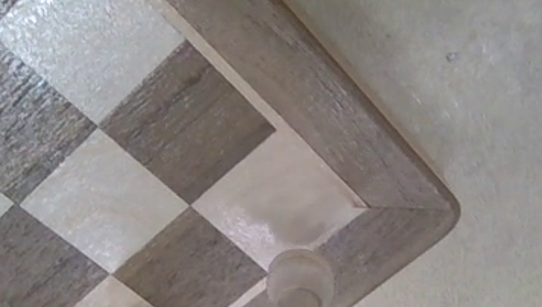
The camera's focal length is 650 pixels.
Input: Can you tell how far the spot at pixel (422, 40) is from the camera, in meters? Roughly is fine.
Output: 0.18 m
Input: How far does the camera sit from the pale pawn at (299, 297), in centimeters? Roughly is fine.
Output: 16 cm
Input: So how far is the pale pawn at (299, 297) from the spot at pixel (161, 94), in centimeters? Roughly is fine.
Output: 6 cm
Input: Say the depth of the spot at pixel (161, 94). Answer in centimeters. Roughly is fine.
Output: 16 cm
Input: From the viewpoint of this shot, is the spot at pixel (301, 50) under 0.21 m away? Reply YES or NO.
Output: YES
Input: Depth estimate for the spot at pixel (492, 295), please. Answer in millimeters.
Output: 216 mm
